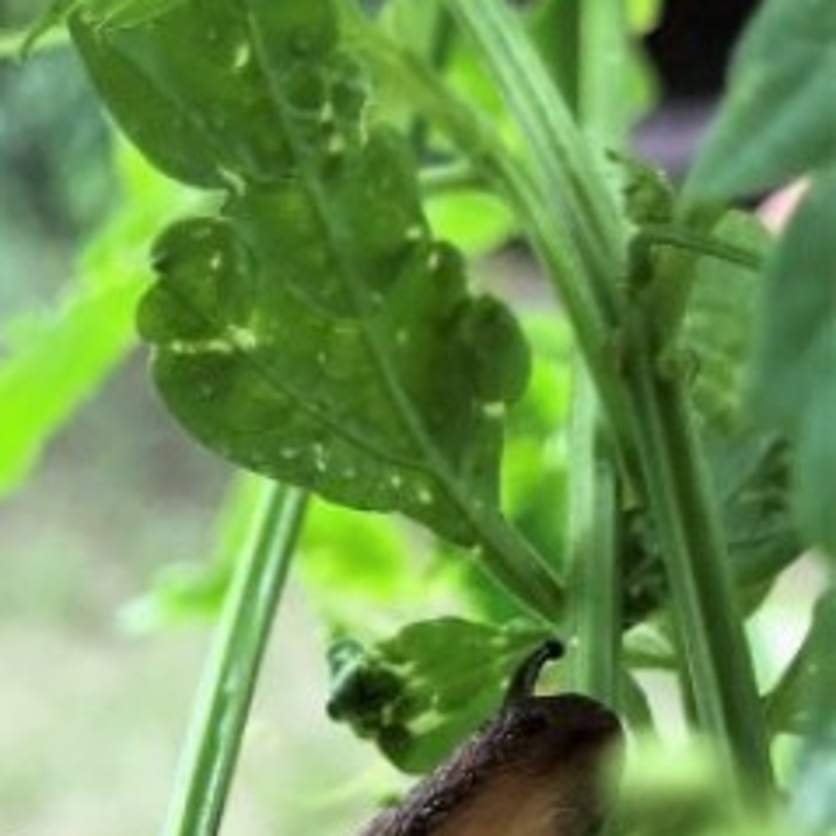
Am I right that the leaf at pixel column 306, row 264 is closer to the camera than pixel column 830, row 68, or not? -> no
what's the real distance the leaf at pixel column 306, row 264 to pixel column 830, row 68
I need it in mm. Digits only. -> 41
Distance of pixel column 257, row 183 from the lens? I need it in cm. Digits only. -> 14.2
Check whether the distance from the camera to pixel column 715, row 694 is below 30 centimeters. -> yes
